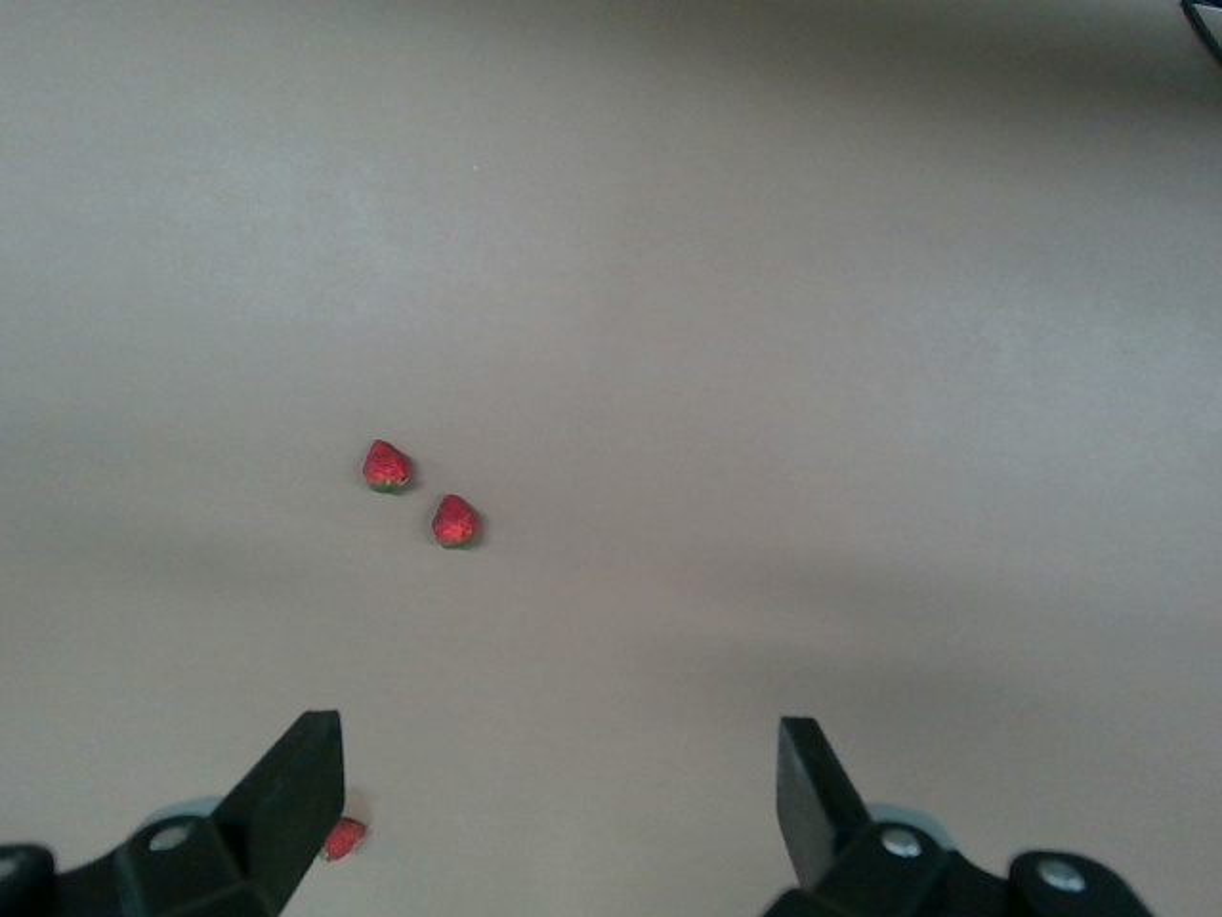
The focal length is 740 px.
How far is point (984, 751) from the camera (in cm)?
58.8
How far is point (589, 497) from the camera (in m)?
0.563
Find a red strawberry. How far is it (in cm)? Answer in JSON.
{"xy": [455, 524], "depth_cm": 53.7}
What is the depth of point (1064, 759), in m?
0.589
